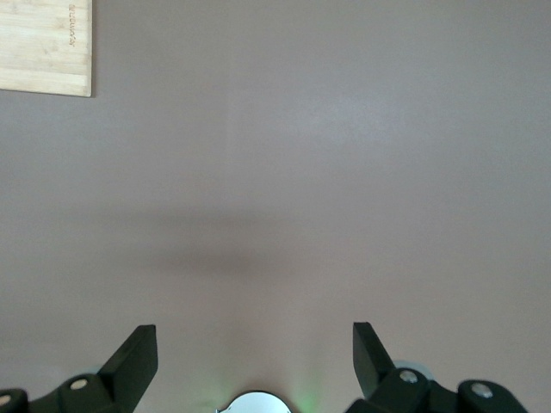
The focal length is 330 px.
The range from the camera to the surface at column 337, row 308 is 67 cm.
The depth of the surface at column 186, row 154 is 64 cm.
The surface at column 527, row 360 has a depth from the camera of 67 cm.
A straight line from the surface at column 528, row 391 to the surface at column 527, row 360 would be 7 cm long.
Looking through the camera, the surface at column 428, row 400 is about 10 cm away.
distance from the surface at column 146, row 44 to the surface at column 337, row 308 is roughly 62 cm
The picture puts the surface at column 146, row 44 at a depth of 61 cm.
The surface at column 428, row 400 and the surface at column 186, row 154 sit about 60 cm from each other.
